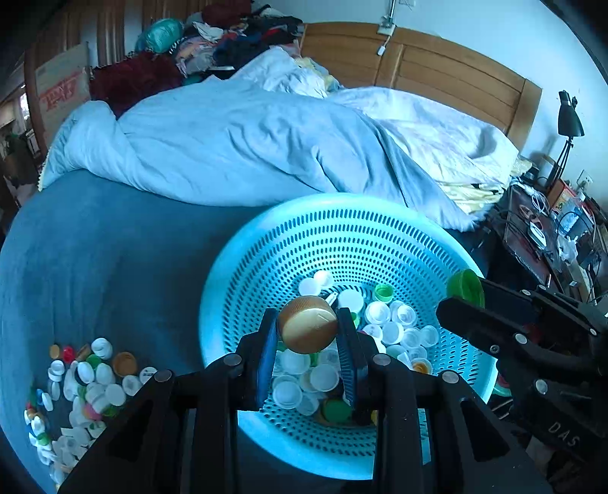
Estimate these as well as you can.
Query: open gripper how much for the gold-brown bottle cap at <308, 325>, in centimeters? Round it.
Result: 3 cm.
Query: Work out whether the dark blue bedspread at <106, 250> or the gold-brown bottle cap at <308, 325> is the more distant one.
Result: The dark blue bedspread.
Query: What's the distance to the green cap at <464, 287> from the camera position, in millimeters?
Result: 103 mm.
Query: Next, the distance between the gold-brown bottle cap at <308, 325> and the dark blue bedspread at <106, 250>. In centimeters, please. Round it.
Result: 51 cm.
